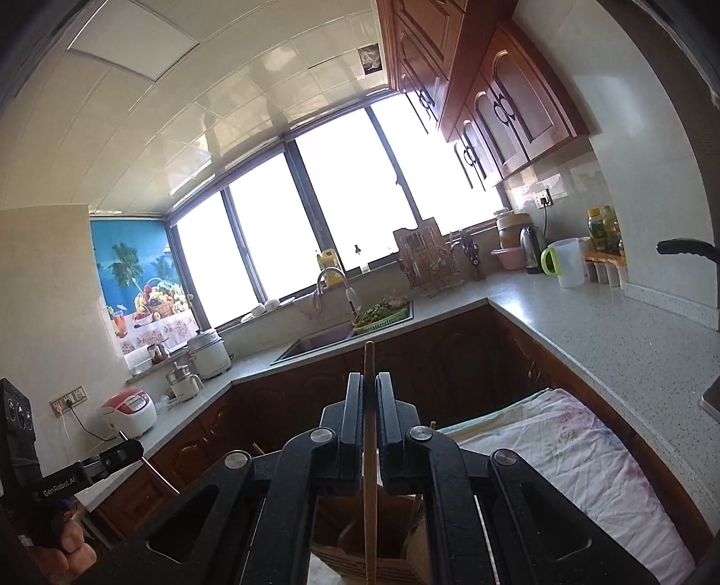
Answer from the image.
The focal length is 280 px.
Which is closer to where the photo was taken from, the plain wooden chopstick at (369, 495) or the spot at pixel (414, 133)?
plain wooden chopstick at (369, 495)
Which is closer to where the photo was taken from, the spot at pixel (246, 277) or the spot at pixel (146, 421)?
spot at pixel (146, 421)
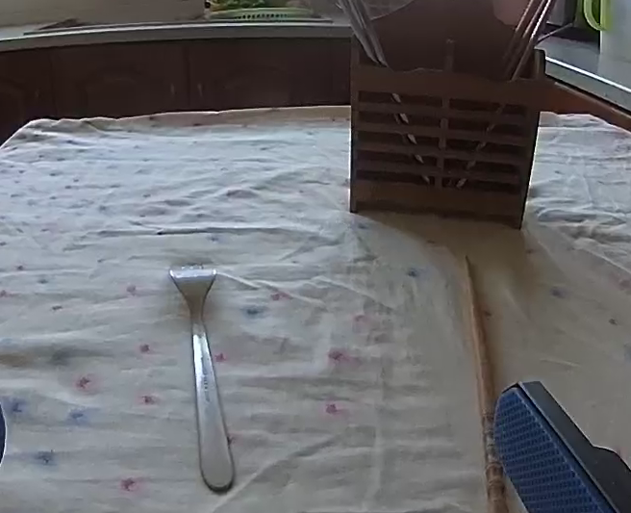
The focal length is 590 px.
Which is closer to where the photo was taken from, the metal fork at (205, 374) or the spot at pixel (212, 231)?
metal fork at (205, 374)
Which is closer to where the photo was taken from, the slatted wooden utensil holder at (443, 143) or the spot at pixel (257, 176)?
slatted wooden utensil holder at (443, 143)
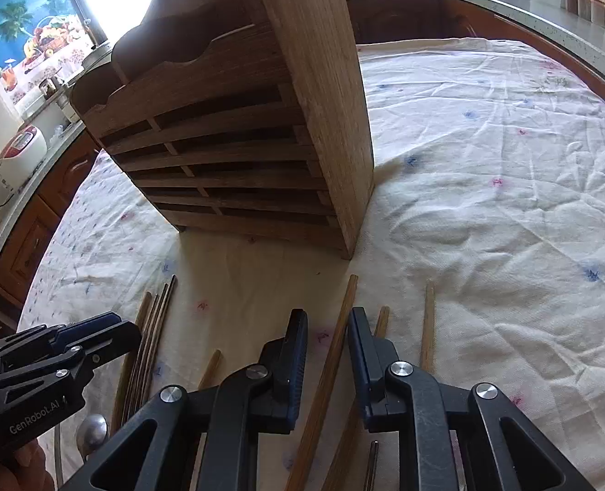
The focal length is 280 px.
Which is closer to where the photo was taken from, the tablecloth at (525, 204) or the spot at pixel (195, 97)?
spot at pixel (195, 97)
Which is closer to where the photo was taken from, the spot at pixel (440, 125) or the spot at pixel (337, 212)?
spot at pixel (337, 212)
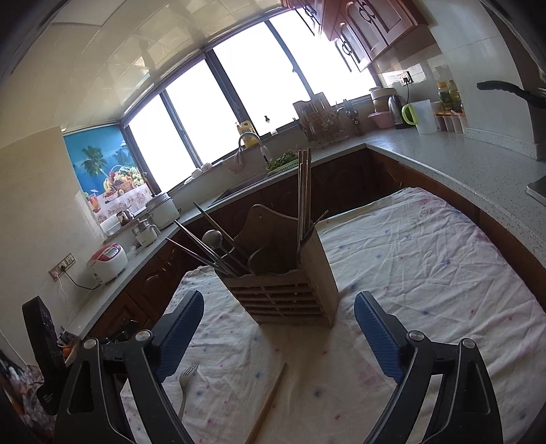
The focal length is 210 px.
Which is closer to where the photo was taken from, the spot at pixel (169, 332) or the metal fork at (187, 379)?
spot at pixel (169, 332)
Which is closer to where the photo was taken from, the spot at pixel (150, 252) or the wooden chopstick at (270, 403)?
wooden chopstick at (270, 403)
